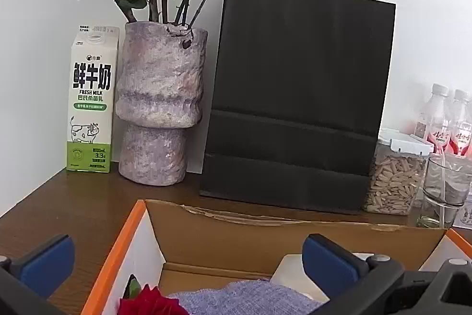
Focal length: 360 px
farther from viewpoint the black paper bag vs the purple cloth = the black paper bag
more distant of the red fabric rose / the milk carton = the milk carton
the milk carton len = 233 millimeters
